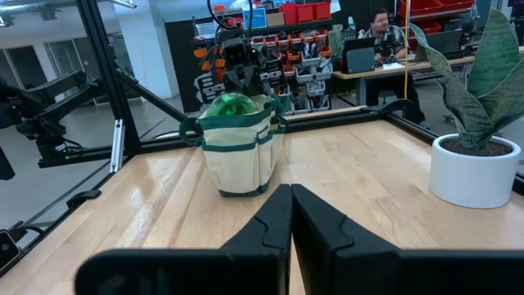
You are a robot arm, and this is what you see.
**So if the green bottle seen at (232,103) were to go to where the bag seen at (239,142) is, what's that move in the camera's left/right, up/down and forward/back?**
0.013 metres right / 0.064 metres down / 0.011 metres back

**Does the green bottle measure over 0.07 metres across?**
No

